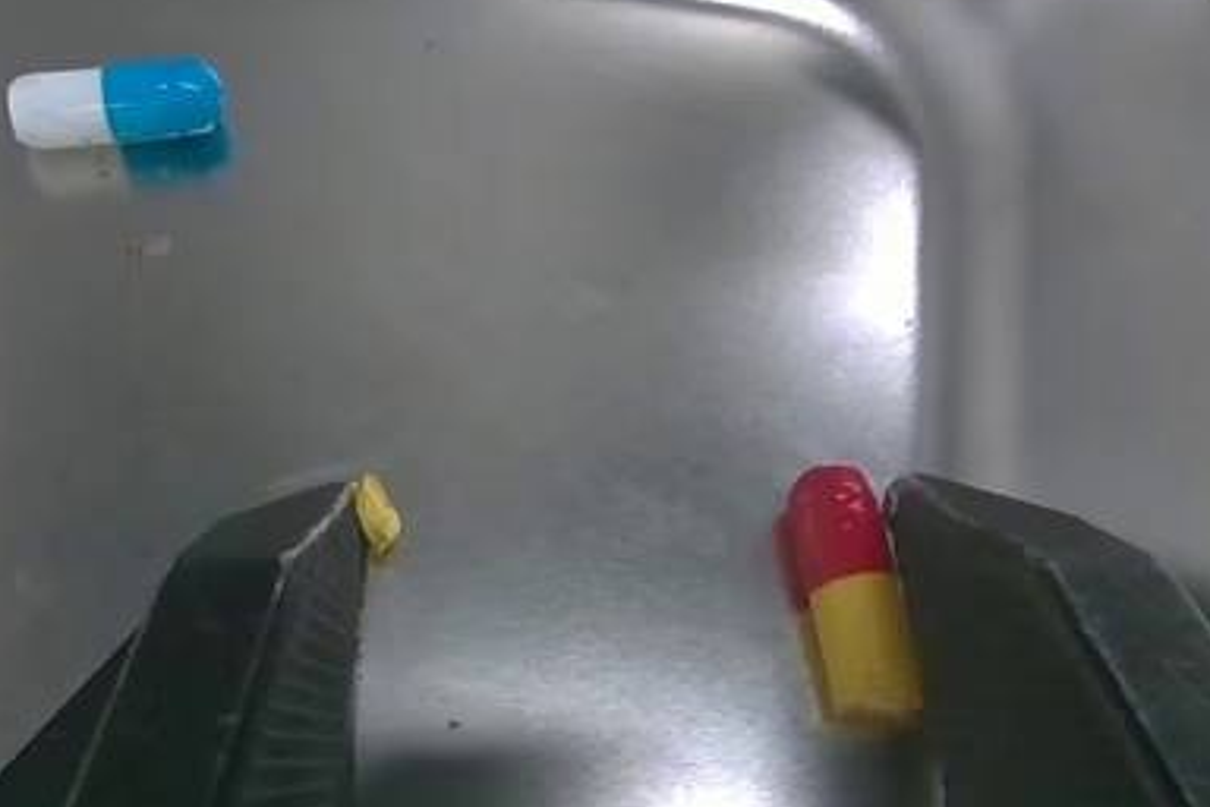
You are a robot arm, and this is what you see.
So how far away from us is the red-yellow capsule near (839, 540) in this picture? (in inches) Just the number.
4.0
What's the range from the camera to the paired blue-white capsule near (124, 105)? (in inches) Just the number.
4.6
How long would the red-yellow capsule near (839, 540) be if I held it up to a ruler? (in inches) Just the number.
0.8
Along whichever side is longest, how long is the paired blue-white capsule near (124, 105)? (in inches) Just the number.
0.8
